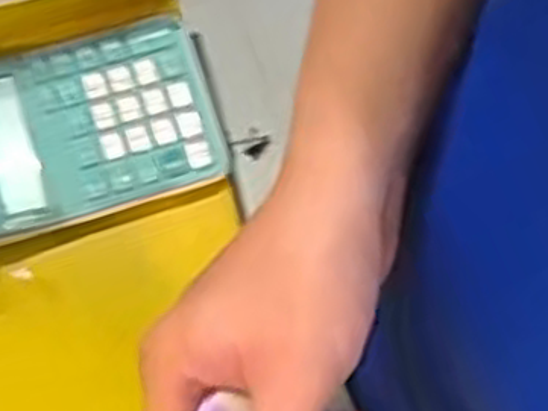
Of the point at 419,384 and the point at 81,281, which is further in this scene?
the point at 81,281

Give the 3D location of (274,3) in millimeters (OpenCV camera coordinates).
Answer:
(0, -329, 1691)

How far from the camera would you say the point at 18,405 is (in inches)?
21.14

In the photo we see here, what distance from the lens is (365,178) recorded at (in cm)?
36.3

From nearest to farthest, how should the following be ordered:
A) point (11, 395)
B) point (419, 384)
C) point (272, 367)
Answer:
point (272, 367)
point (419, 384)
point (11, 395)

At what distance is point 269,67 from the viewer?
5.672 feet

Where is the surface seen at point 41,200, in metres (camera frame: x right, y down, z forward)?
(-0.123, -0.002, 0.548)

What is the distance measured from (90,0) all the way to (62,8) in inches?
0.63

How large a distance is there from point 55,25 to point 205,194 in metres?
0.136

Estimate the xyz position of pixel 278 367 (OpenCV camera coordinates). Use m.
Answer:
(0.001, 0.053, 0.345)

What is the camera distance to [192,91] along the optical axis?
56.9 cm

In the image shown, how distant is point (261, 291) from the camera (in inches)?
13.85

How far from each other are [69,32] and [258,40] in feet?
3.735

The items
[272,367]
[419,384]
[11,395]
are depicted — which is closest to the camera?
[272,367]

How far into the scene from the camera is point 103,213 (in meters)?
0.554

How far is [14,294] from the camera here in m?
0.549

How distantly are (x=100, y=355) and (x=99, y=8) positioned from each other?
196 millimetres

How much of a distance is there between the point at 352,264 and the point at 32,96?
0.272 metres

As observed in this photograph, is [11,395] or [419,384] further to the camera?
[11,395]

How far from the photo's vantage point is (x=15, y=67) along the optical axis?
1.852ft

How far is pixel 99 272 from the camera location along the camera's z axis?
1.829ft

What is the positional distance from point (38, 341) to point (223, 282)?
0.216m
